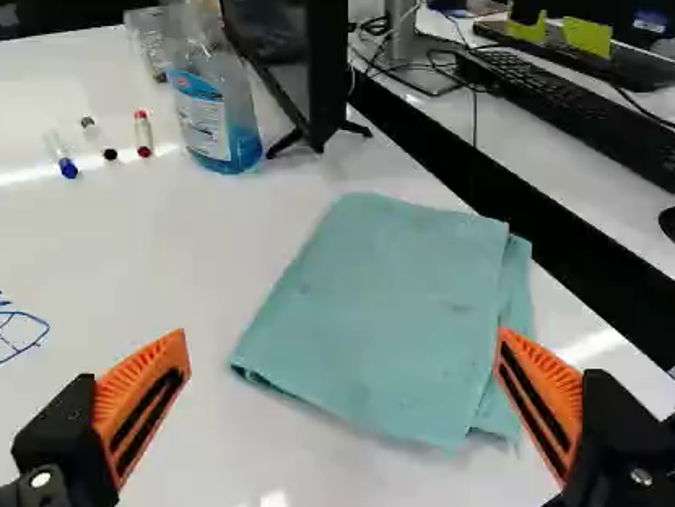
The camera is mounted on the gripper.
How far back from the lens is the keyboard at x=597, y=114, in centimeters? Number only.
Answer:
54.0
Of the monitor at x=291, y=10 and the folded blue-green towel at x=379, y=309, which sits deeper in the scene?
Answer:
monitor
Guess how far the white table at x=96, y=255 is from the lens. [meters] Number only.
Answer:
0.385
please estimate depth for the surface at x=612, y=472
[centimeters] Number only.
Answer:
10.6
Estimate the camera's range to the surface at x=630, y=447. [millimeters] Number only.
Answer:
103
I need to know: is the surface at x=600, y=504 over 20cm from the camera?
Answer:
no
